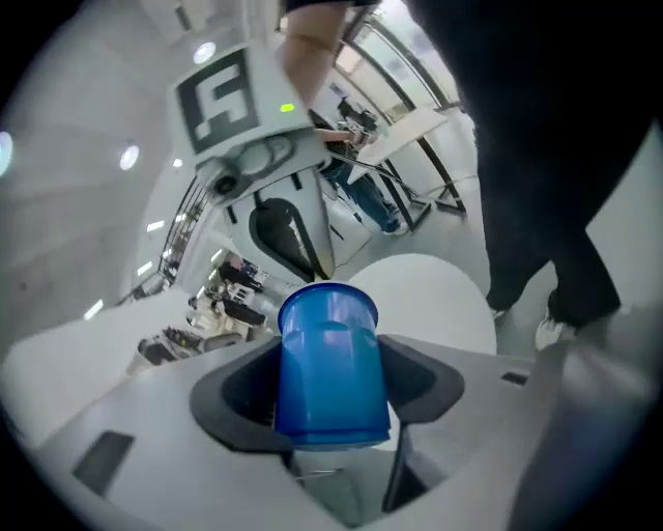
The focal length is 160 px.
Query: How far into the scene is the spot at column 211, row 243, counting from the camera? Use meters. No need to be exact. Number only.
Result: 4.35
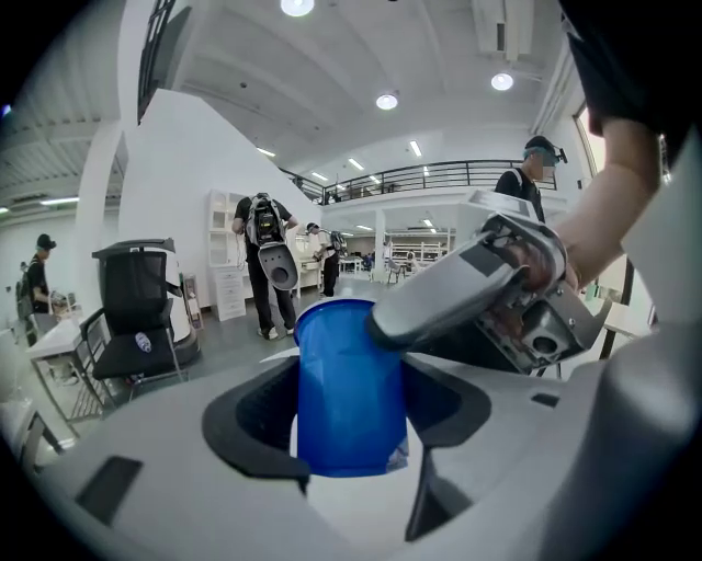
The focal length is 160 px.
Query: How far into the scene is the spot at column 366, row 201, counting from the camera? Use meters. No need to be exact. Number only.
Result: 5.02
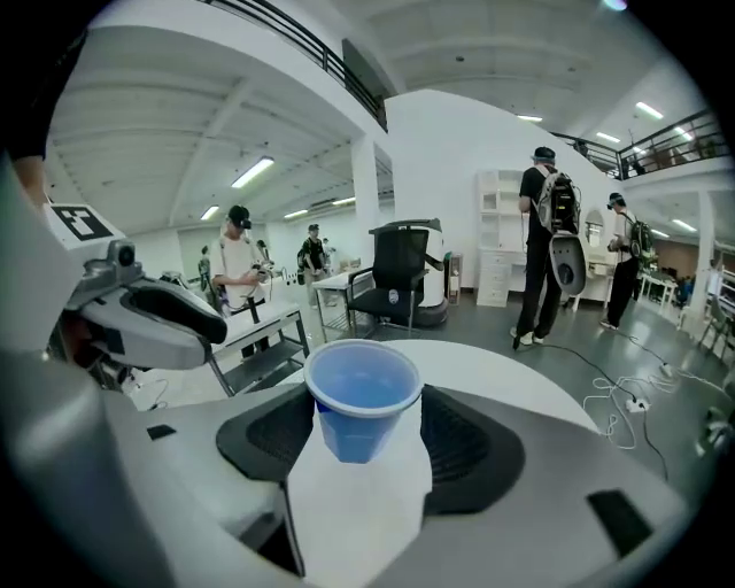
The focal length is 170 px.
Query: How far into the scene is the spot at column 440, row 301, counting from the camera? Use meters. No need to be exact. Number only.
Result: 1.67
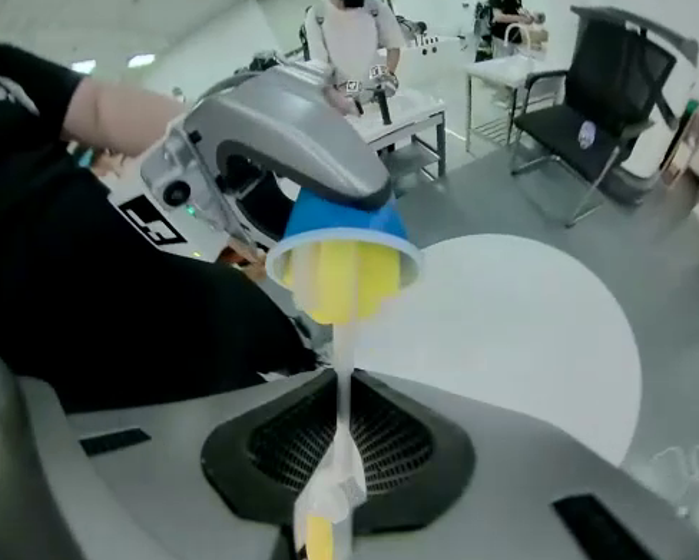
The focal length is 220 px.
Query: How far into the scene is the spot at column 248, row 216, counting from the camera? Use meters. No need to be exact. Number only.
Result: 0.14
